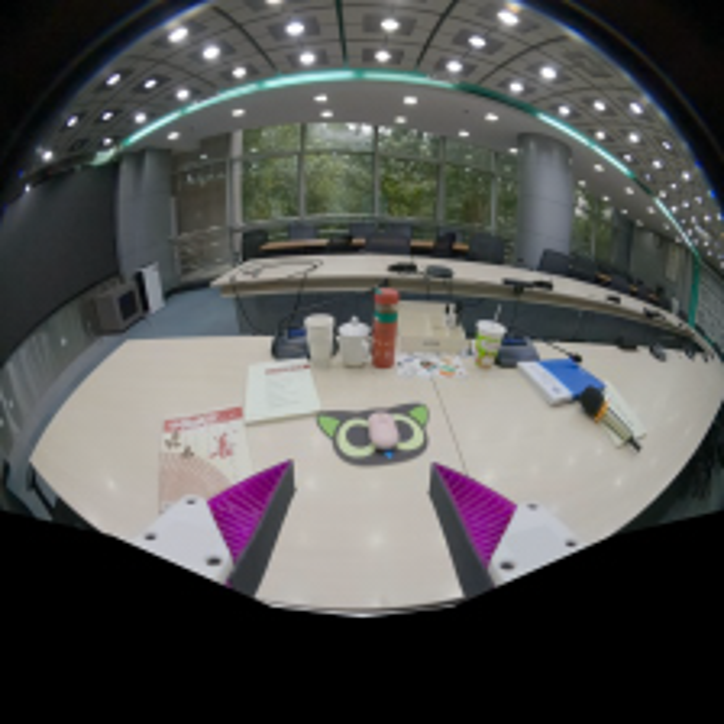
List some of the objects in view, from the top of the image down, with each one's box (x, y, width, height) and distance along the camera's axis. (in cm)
1. red thermos bottle: [372, 288, 26, 80]; 72.0 cm
2. beige box: [398, 301, 71, 55]; 91.3 cm
3. white lidded mug: [304, 314, 29, 54]; 73.6 cm
4. white lidded mug: [336, 317, 36, 48]; 76.1 cm
5. white paper cup: [475, 320, 32, 48]; 74.3 cm
6. sticker sheet: [398, 352, 71, 26]; 83.4 cm
7. white notebook: [246, 359, 74, 64]; 69.5 cm
8. blue book: [540, 359, 64, 39]; 74.7 cm
9. cat-shaped mouse pad: [317, 404, 113, 61]; 59.5 cm
10. red white paper booklet: [158, 407, 94, 104]; 49.5 cm
11. pink computer mouse: [368, 414, 30, 35]; 56.8 cm

